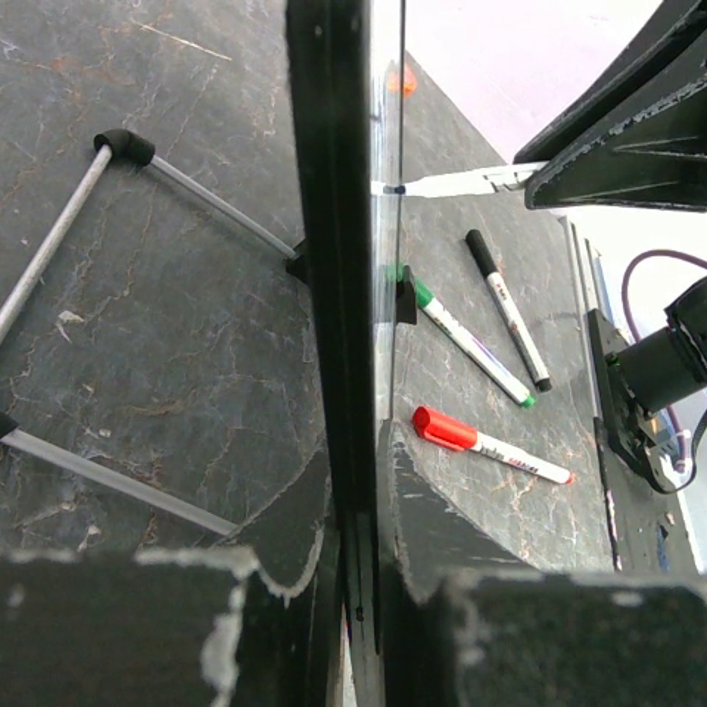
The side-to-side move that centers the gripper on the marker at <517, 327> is 11.2 centimeters to the right.
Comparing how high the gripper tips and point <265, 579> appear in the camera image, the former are higher.
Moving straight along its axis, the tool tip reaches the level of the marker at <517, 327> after 23.6 centimeters.
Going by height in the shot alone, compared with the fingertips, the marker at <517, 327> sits higher.
